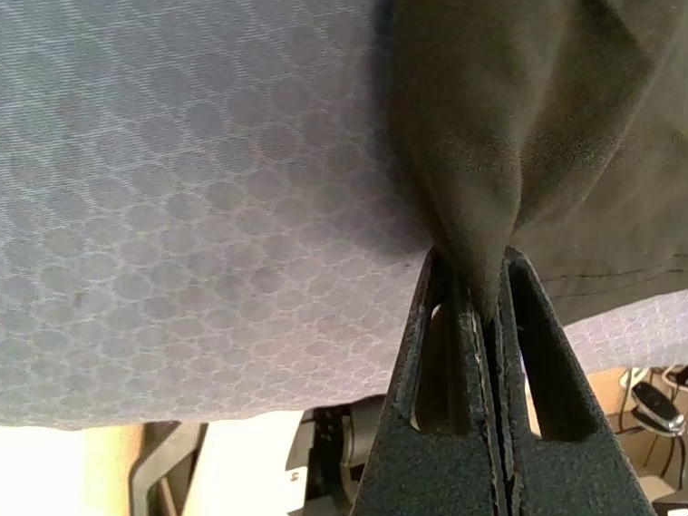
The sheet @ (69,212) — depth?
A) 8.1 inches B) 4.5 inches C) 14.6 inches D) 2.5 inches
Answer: B
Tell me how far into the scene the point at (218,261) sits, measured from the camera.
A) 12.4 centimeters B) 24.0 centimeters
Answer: A
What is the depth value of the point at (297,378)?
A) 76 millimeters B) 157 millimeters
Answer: B
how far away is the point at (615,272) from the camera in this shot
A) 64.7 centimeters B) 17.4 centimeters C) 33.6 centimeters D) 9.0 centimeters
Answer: B
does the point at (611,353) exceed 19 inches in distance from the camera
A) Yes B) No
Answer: B
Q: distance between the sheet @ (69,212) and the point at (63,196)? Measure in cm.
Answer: 0.3 centimeters.
